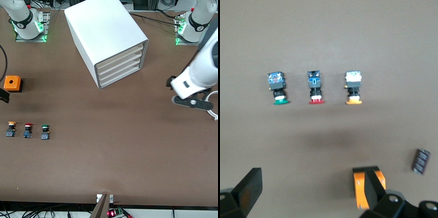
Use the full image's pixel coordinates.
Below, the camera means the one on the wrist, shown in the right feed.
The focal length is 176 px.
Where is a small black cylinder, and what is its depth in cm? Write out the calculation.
Pixel: (421, 161)
Edge pixels: (416, 172), (424, 149)
Apparent size = √((424 − 416)² + (172 − 149)²) = 24 px
Physical size ≈ 6.6 cm
Distance = focal length × physical size / apparent size = 176 × 6.6 / 24 = 48.4 cm
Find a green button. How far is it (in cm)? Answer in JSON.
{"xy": [277, 89], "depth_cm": 43.4}
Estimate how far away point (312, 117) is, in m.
0.466
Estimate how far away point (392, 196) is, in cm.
10.6
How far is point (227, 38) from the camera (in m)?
0.438
